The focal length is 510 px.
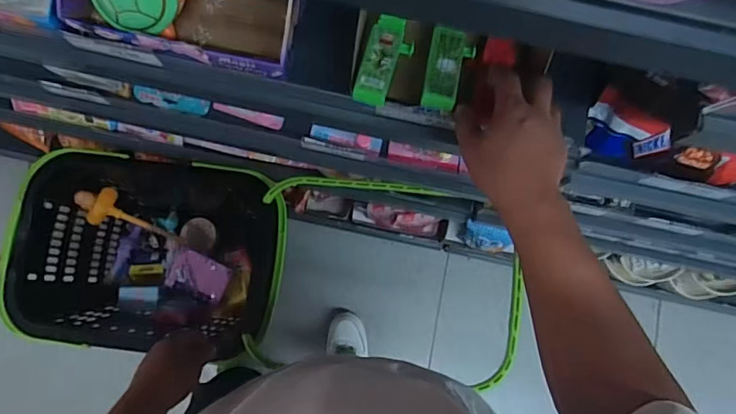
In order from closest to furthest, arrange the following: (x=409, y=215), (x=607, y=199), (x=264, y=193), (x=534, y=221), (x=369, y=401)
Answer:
(x=369, y=401)
(x=534, y=221)
(x=607, y=199)
(x=264, y=193)
(x=409, y=215)

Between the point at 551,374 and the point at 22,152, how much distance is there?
1.327 meters

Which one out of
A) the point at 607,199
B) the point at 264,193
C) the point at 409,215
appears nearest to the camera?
the point at 607,199

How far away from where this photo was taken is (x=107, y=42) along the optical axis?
523mm

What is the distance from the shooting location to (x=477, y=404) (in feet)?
1.791

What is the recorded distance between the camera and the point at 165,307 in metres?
1.119

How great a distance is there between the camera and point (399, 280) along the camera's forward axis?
4.531 ft

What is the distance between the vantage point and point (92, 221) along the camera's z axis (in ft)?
3.654

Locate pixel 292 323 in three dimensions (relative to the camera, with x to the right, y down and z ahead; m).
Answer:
(-0.202, 0.312, 1.362)

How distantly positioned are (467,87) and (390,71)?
8.2 centimetres

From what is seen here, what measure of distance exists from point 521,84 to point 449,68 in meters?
0.074

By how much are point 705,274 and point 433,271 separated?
0.604 m

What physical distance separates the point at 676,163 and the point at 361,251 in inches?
35.94

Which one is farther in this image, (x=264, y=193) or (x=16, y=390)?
(x=16, y=390)

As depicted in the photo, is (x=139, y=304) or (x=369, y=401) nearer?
(x=369, y=401)

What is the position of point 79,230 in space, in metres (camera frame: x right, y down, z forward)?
(-0.644, 0.053, 1.113)

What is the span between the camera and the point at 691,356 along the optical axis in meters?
1.384

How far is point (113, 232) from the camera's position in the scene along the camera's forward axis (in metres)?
1.223

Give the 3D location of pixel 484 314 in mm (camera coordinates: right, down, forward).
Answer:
(293, 271, 1298)

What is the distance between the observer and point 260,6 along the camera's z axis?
1.914 feet

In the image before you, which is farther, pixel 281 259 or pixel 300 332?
pixel 300 332

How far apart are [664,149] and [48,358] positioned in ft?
4.846

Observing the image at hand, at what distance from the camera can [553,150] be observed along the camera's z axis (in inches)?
17.40
